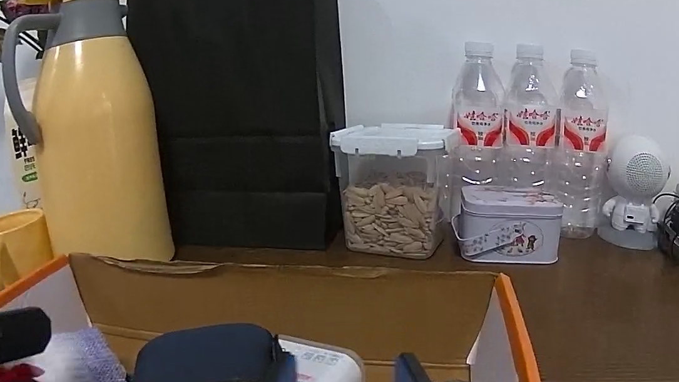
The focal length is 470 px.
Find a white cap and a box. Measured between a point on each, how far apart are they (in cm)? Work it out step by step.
White cap: at (472, 47), depth ≈ 48.4 cm
Box: at (392, 170), depth ≈ 44.7 cm
Offset across the image ≈ 18.3 cm
Depth offset = 48.4 - 44.7 = 3.7 cm
Total distance = √(offset across the image² + depth offset²) = √(18.3² + 3.7²) = 18.7 cm
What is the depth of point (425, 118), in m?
0.554
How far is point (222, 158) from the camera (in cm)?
50.5
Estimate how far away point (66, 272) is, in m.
0.323
